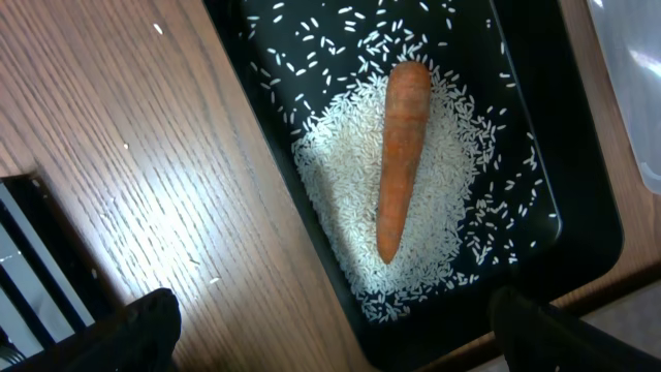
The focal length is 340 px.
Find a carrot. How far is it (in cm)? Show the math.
Location: (409, 86)
Edge pixels: (397, 249), (410, 62)
Apparent span = √((410 - 397)² + (249 - 62)²) = 187 px
Actual span ≈ 11.9 cm
Depth = focal length · actual span / apparent span = 340 · 11.9 / 187 = 21.6 cm
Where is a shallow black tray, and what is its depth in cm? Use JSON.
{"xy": [403, 344], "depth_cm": 22.9}
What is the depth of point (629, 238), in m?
0.27
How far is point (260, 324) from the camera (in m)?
0.24
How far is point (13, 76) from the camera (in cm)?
19.7
